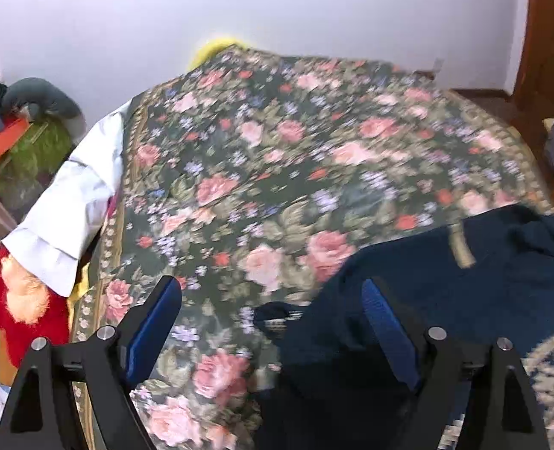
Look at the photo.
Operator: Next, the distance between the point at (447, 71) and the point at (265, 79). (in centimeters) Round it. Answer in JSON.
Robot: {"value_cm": 157}
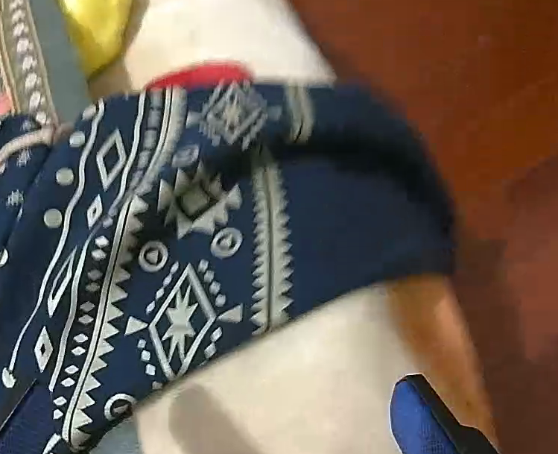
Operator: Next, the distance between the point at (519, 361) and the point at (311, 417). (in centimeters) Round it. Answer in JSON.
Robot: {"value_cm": 61}
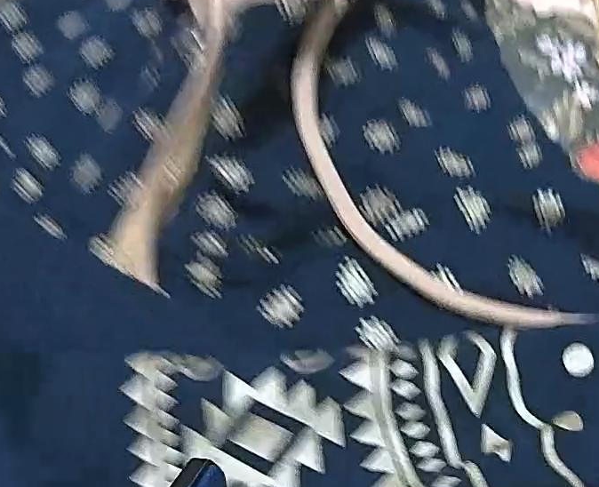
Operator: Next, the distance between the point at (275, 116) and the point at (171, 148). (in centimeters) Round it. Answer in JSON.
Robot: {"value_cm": 4}
